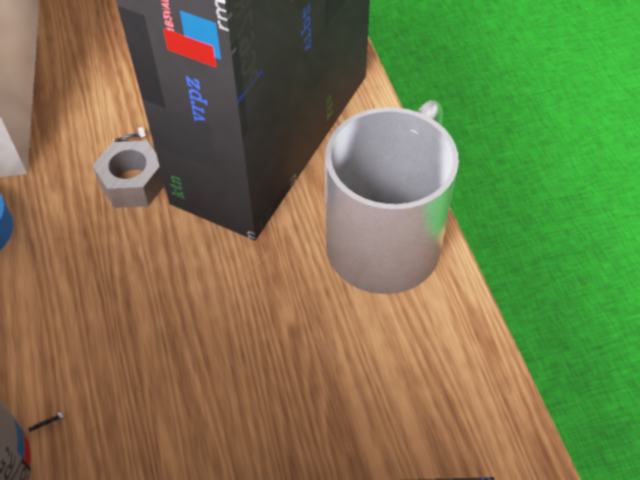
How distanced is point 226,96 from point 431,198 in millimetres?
117

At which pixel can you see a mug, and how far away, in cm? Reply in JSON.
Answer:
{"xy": [388, 174], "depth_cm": 50.9}

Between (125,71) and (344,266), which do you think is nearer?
(344,266)

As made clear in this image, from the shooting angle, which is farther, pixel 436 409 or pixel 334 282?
pixel 334 282

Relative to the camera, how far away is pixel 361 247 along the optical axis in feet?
1.510

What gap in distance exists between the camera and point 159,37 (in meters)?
0.405

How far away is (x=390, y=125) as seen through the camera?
47.3cm

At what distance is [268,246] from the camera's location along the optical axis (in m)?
0.515

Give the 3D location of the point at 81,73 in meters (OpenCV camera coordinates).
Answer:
(-0.174, -0.121, 0.603)

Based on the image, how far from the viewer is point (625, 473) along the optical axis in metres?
1.284

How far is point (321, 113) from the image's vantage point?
539mm

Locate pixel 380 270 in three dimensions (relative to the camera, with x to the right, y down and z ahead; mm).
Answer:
(35, 17, 473)

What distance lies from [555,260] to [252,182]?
1.138 meters

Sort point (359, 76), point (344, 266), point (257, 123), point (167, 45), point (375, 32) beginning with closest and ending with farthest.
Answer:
point (167, 45)
point (257, 123)
point (344, 266)
point (359, 76)
point (375, 32)

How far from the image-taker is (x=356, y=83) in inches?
22.93

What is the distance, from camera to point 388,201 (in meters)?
0.529

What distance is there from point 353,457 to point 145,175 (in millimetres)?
218

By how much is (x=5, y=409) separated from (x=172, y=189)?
0.170m
